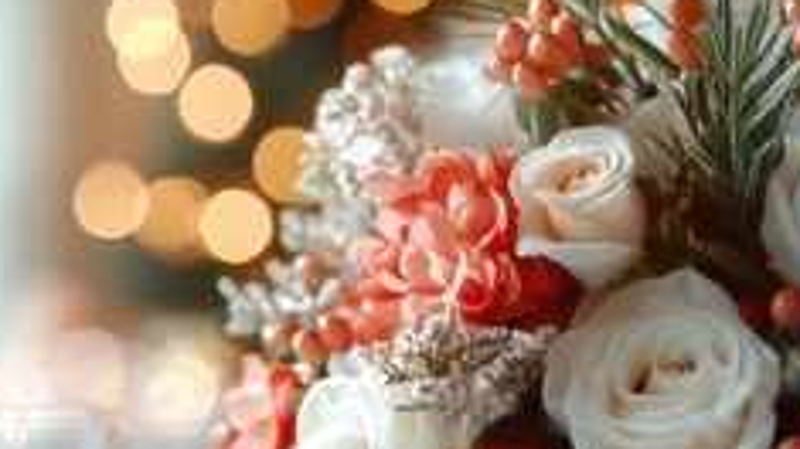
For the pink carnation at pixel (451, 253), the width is 6 cm.
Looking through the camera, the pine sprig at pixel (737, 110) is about 86 cm away.
